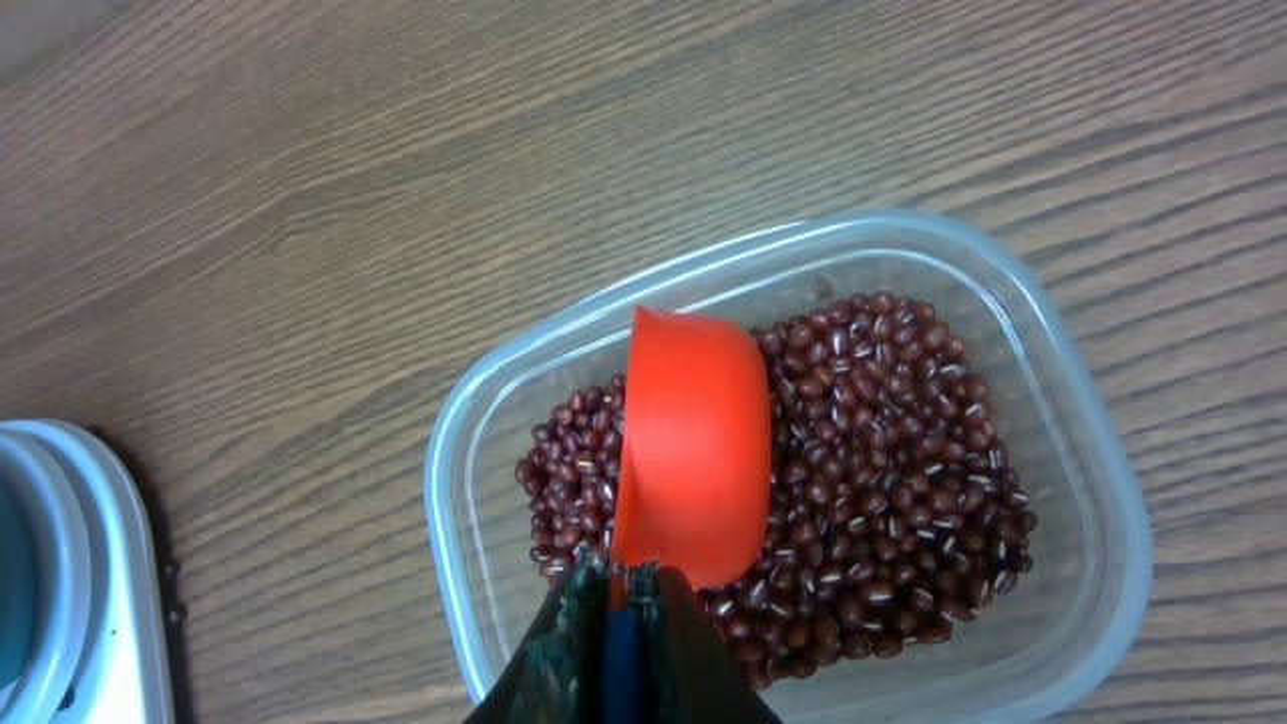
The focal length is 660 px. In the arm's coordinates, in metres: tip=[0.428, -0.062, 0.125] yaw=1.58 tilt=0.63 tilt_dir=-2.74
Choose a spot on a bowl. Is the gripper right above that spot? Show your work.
Bowl: pixel (1034, 654)
Going straight down, the gripper lands at: (742, 517)
Gap right in the picture ≈ 0.067 m
Gap up in the picture ≈ -0.020 m
Picture right, in the arm's axes = (cos(yaw), sin(yaw)) = (cos(1.58), sin(1.58)) = (-0.009, 1.000)
Picture up, in the arm's axes = (-sin(yaw), cos(yaw)) = (-1.000, -0.009)
Move = gap right × picture right + gap up × picture up = 0.067 × (-0.009, 1.000) + (-0.020) × (-1.000, -0.009) = (0.019, 0.067) m
New position = tip + move = (0.428, -0.062) + (0.019, 0.067) = (0.447, 0.005) m
Distance to move = √(0.019² + 0.067²) = 0.070 m
Lined up (within 0.02 m)? 0.070 ≥ 0.02, so no
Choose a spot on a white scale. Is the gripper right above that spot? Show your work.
White scale: pixel (95, 670)
Going straight down, the gripper lands at: (742, 517)
Gap right in the picture ≈ -0.259 m
Gap up in the picture ≈ -0.069 m
Picture right, in the arm's axes = (cos(yaw), sin(yaw)) = (cos(1.58), sin(1.58)) = (-0.009, 1.000)
Picture up, in the arm's axes = (-sin(yaw), cos(yaw)) = (-1.000, -0.009)
Move = gap right × picture right + gap up × picture up = -0.259 × (-0.009, 1.000) + (-0.069) × (-1.000, -0.009) = (0.071, -0.258) m
New position = tip + move = (0.428, -0.062) + (0.071, -0.258) = (0.499, -0.320) m
Distance to move = √(0.071² + (-0.258)²) = 0.268 m
Lined up (within 0.02 m)? 0.268 ≥ 0.02, so no
